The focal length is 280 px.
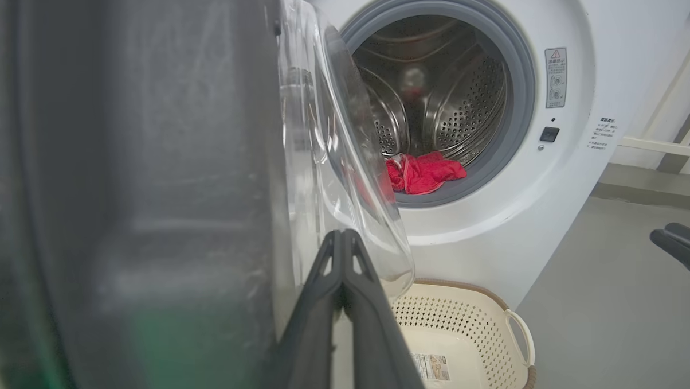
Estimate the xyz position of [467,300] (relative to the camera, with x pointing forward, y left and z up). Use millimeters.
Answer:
(599, -273, -235)

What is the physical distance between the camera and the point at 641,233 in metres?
1.020

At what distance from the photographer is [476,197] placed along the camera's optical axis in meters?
0.513

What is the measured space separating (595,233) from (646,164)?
29.63 inches

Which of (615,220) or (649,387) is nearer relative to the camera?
(649,387)

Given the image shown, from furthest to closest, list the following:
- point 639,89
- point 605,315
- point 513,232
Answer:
point 605,315, point 513,232, point 639,89

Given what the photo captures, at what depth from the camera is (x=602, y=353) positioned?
61.2 cm

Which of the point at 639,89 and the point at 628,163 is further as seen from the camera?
the point at 628,163

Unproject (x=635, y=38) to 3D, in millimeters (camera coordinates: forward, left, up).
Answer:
(342, -366, 197)

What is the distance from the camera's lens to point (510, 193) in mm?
495

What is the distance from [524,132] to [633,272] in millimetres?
833

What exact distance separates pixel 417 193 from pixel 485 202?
124 mm

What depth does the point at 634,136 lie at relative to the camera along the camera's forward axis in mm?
1217

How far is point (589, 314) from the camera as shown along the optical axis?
27.77 inches

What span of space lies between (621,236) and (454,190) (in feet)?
3.237

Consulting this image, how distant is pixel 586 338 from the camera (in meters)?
0.643

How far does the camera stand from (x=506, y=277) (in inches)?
22.47
